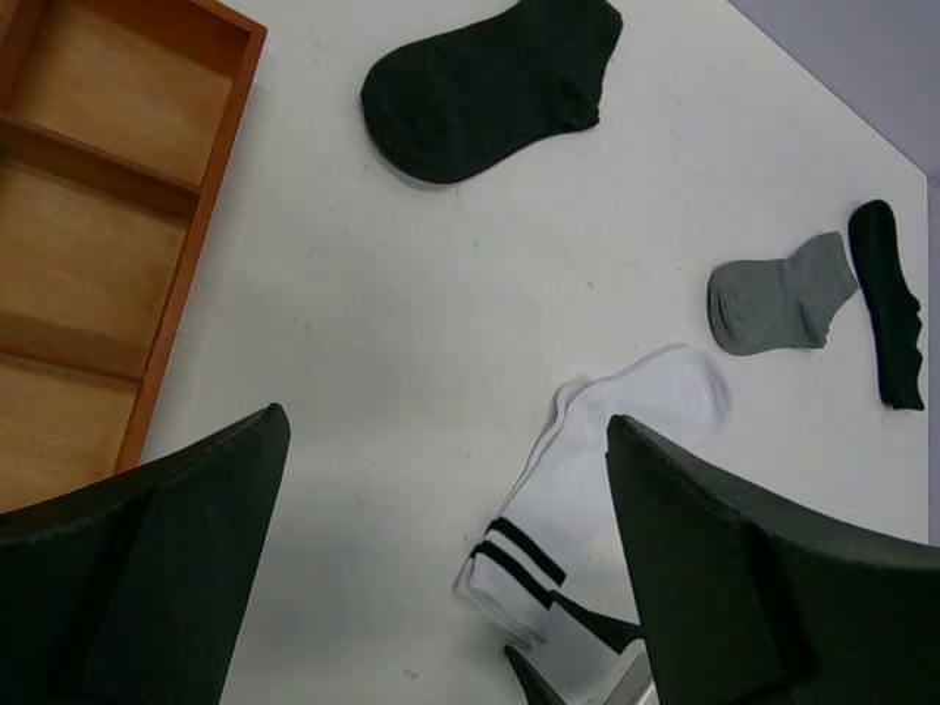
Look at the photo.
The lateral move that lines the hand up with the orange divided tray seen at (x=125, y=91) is 16 cm to the left.
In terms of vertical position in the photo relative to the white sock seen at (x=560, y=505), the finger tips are further up.
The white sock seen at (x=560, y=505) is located 28 cm from the end effector's fingertips.
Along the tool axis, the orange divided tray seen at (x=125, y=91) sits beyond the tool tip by 19 cm.
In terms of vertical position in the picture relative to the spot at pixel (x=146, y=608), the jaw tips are further up.
